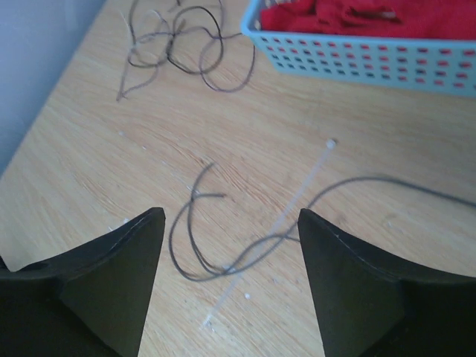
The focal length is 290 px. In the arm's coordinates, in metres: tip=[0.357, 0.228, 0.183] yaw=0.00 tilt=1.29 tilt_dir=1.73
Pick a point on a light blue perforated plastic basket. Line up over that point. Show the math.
Light blue perforated plastic basket: at (440, 66)
Spot straight below the gripper: (317, 253)
Error right in the picture ≈ 0.129 m
Error up in the picture ≈ 0.134 m
Picture right, in the arm's axes = (cos(yaw), sin(yaw)) = (cos(0.00), sin(0.00)) = (1.000, 0.000)
Picture up, in the arm's axes = (-sin(yaw), cos(yaw)) = (0.000, 1.000)
Move = error right × picture right + error up × picture up = 0.129 × (1.000, 0.000) + 0.134 × (0.000, 1.000) = (0.129, 0.134) m
Target = tip + move = (0.357, 0.228) + (0.129, 0.134) = (0.486, 0.362) m
Distance to move = √(0.129² + 0.134²) = 0.186 m
Lined up before the move (within 0.02 m)? 0.186 ≥ 0.02, so no
